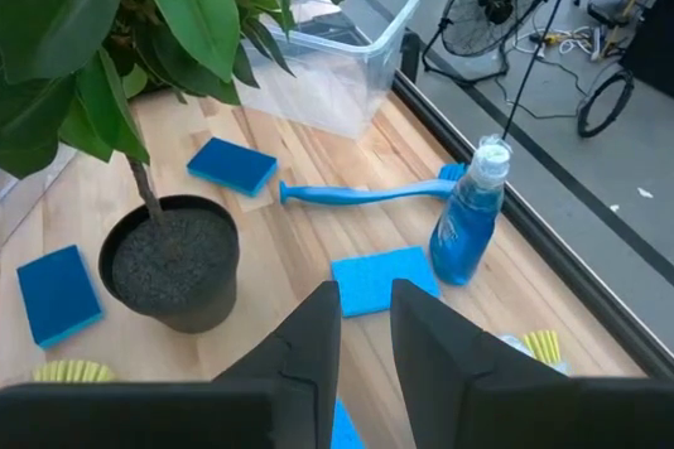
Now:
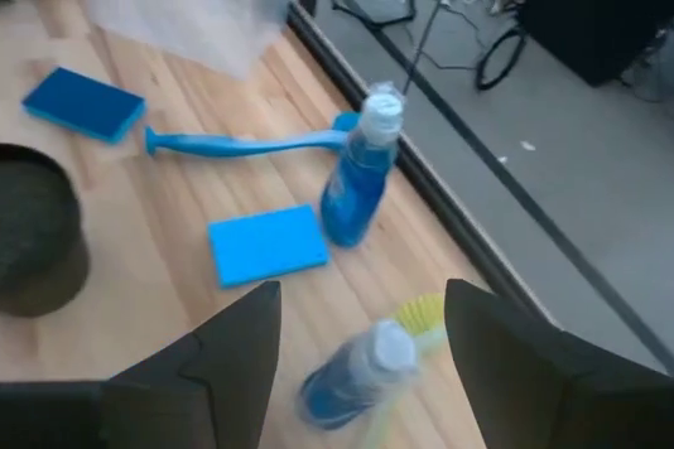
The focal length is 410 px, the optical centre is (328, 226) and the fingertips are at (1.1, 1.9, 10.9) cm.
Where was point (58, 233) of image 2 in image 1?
[224, 264]
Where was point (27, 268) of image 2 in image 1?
[202, 289]
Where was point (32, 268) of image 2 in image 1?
[206, 289]
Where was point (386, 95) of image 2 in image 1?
[494, 145]
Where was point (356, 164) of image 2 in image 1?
[467, 206]
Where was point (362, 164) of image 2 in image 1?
[473, 206]
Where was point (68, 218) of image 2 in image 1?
[232, 252]
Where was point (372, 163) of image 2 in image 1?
[483, 205]
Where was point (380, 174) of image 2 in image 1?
[490, 215]
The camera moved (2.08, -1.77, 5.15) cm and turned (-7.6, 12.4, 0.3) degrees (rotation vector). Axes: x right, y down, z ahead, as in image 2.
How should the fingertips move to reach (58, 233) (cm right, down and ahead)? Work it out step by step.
Match in image 1: (224, 264)
Lens distortion: small
Corrected for the turn = (224, 264) rotated by (7.6, -12.4, -0.3) degrees = (123, 211)
Parallax in x = 123 - 58 = 65 px
Pixels from centre = 123 - 328 = -205 px
Depth = (focal length × move right - pixels from centre × move ahead) / parallax = (410 × 2.08 - (-205) × 5.15) / 65 = (852.8 - (-1055.75)) / 65 = 1908.55 / 65 = 29.4 cm
Right of the camera ≈ -19.6 cm
Down from the camera ≈ 0.5 cm
From the fingertips = (right, down, depth) - fingertips = (-19.6, 0.5, 29.4) - (1.1, 1.9, 10.9) = (-20.7, -1.4, 18.5) cm
Between the fingers? no
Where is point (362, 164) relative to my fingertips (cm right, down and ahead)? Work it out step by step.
Match in image 1: (473, 206)
Lens distortion: small
Corrected for the turn = (473, 206) rotated by (7.6, -12.4, -0.3) degrees = (380, 153)
Parallax in x = 380 - 362 = 18 px
Pixels from centre = 380 - 328 = 52 px
Depth = (focal length × move right - pixels from centre × move ahead) / parallax = (410 × 2.08 - 52 × 5.15) / 18 = (852.8 - 267.8) / 18 = 585 / 18 = 32.5 cm
Right of the camera = (x - centre x) × depth / focal length = (362 - 328) × 32.5 / 410 = 2.7 cm
Down from the camera = (y - centre y) × depth / focal length = (164 - 226) × 32.5 / 410 = -4.9 cm
From the fingertips = (right, down, depth) - fingertips = (2.7, -4.9, 32.5) - (1.1, 1.9, 10.9) = (1.6, -6.8, 21.6) cm
Between the fingers? no
